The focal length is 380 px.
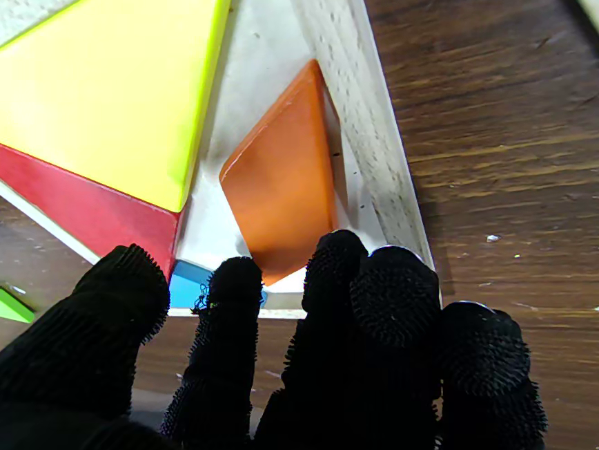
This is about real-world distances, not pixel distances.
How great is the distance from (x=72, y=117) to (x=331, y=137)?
7.8cm

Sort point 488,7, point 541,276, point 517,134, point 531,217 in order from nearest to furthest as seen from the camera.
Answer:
point 488,7
point 517,134
point 531,217
point 541,276

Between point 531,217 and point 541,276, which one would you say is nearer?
point 531,217

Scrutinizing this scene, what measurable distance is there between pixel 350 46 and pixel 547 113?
0.051 metres

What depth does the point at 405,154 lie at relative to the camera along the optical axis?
0.362 ft

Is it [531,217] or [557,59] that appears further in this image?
[531,217]

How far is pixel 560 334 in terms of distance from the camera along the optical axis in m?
0.170

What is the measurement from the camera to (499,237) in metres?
0.130

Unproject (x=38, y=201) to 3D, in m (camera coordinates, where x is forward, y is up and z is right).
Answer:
(0.152, 0.010, -0.108)

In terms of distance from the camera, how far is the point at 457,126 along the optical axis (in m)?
0.100

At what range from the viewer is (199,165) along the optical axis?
0.408 feet

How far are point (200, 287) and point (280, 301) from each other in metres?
0.040

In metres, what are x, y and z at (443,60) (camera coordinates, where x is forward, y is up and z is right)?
(0.087, 0.037, 0.033)

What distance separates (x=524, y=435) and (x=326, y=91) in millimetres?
85

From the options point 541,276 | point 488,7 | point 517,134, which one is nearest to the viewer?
point 488,7

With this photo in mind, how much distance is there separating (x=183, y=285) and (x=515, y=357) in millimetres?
150

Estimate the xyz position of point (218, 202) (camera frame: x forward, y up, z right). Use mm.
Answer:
(137, 8, -30)

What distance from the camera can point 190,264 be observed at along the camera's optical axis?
0.181 metres

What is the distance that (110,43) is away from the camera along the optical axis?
0.090 metres

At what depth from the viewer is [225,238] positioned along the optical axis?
15.8 centimetres

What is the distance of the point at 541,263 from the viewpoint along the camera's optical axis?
0.135 meters

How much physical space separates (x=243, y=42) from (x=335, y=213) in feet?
0.166
